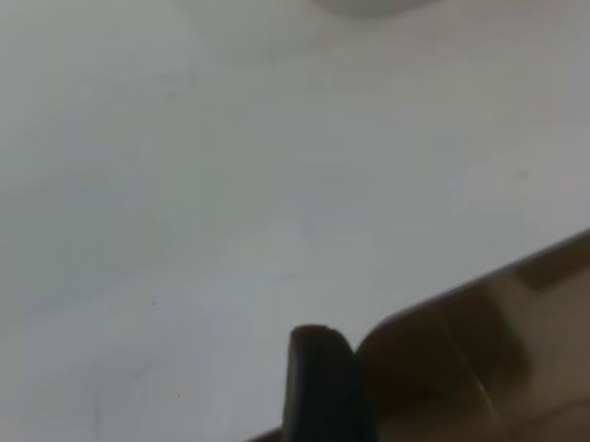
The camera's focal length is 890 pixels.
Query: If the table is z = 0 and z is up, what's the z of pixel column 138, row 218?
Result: About 0 centimetres
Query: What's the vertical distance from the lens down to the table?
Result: About 41 centimetres
